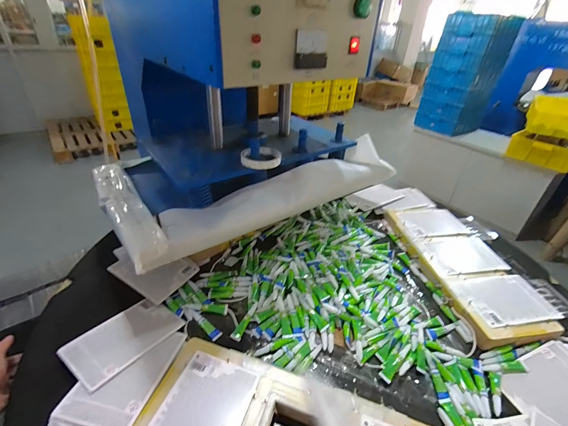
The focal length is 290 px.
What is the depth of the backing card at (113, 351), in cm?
51.1
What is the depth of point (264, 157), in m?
0.642
